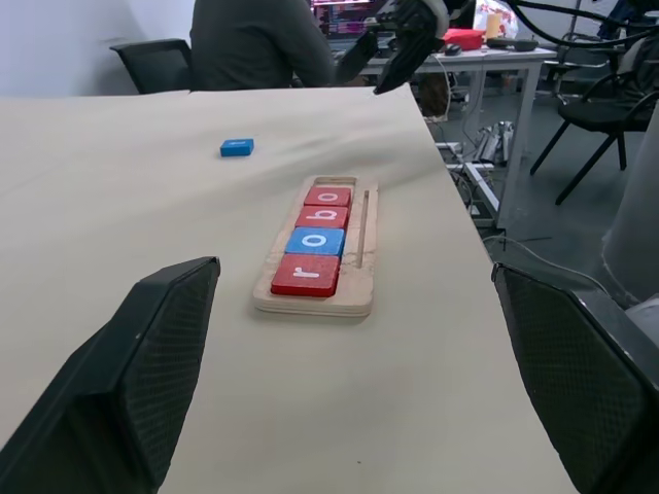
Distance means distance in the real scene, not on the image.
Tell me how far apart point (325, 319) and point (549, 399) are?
14.6cm

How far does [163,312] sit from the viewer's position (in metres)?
0.07

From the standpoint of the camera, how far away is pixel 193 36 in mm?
991

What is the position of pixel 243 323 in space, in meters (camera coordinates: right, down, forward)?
(-0.046, 0.040, 0.218)

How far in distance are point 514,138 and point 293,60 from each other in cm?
68.4

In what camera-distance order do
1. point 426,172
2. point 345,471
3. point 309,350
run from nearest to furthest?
1. point 345,471
2. point 309,350
3. point 426,172

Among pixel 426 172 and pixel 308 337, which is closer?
pixel 308 337

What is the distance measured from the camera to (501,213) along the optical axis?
1.29 meters

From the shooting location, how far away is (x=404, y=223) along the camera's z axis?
0.31 metres

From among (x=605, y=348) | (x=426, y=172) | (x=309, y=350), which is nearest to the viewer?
(x=605, y=348)

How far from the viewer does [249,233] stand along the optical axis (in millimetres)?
308

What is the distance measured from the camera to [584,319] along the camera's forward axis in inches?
2.66

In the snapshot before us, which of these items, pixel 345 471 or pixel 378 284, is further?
pixel 378 284

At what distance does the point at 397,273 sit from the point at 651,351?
0.625ft

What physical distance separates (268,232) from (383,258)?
0.09 meters

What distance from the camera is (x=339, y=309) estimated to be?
0.21m

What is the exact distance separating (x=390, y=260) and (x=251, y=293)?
0.09 metres

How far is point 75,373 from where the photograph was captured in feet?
0.19

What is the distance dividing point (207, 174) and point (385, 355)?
0.969 feet

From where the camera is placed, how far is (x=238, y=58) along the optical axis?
95.9 cm

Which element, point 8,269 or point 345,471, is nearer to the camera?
point 345,471

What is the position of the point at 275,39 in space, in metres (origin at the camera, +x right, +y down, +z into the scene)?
(-0.123, -0.484, 0.921)

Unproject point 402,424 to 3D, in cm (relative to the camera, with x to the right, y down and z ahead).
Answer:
(2.9, 6.9, 15.9)
